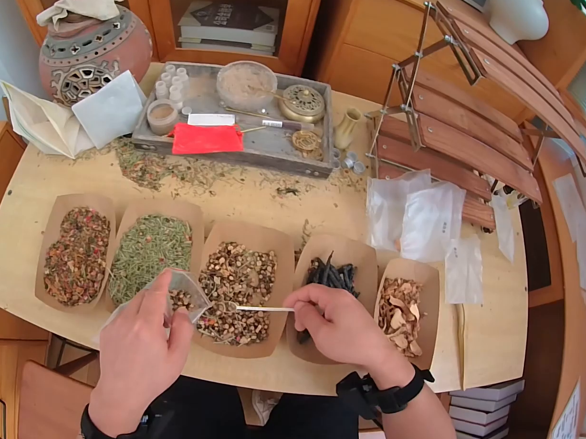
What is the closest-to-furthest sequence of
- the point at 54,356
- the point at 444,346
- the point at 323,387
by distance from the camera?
the point at 323,387 < the point at 444,346 < the point at 54,356

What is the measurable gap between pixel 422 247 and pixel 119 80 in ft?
1.753

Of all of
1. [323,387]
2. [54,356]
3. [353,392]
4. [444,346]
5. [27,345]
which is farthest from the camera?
[54,356]

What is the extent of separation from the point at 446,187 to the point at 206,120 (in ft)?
1.309

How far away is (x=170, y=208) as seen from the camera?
39.0cm

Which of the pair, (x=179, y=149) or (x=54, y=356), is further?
(x=54, y=356)

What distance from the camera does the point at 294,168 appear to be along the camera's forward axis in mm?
445

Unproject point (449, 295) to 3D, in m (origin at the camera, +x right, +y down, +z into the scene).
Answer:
(0.255, 0.116, 0.412)

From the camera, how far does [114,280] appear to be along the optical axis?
31.9 centimetres

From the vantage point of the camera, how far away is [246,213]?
16.58 inches

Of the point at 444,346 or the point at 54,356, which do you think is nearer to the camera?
the point at 444,346

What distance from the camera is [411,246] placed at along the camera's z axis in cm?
42.8

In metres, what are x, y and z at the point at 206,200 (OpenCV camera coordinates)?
(-0.125, -0.028, 0.416)

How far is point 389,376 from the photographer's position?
0.261 m

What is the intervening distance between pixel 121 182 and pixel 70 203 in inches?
3.51

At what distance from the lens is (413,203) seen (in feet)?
1.376

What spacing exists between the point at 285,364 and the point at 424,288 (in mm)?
245

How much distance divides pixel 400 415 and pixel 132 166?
0.506m

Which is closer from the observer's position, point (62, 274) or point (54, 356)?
point (62, 274)

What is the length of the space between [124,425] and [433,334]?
0.423m

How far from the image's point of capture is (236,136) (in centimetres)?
41.6

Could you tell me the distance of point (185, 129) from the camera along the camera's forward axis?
1.303ft

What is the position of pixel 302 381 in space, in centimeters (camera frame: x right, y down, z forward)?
(2.2, 22.0, 36.1)
